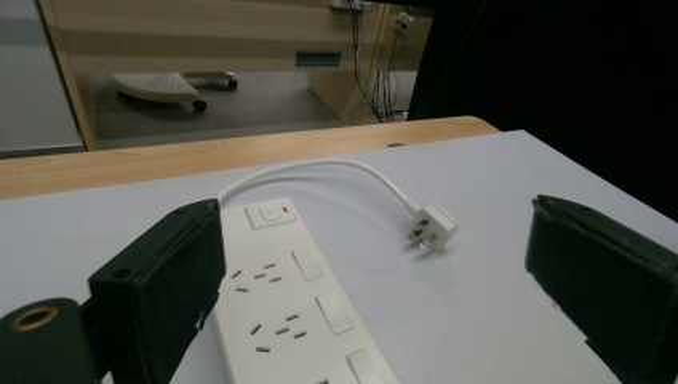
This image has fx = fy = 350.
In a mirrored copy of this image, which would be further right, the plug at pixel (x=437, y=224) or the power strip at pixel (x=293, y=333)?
The power strip
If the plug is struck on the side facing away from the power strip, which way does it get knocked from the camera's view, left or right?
Left
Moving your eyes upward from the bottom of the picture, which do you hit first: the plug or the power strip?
The power strip
